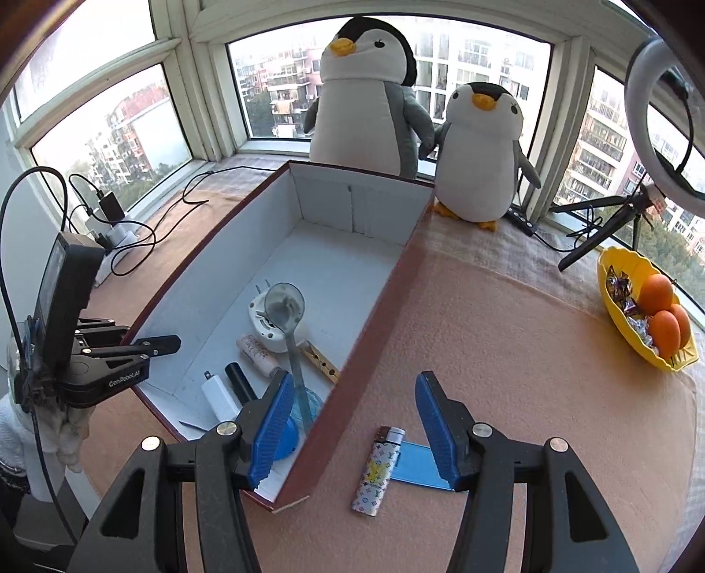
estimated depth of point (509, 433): 21.3 centimetres
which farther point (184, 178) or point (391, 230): point (184, 178)
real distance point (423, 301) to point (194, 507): 33.9 centimetres
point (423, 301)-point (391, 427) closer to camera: point (391, 427)
